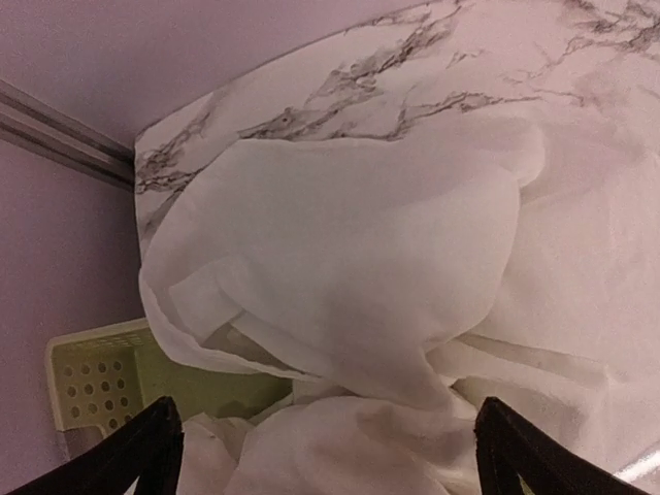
From where the picture was taken, the green basket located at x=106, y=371 is about 22.0 cm away.
With the gripper as reference, the green basket sits to the left.
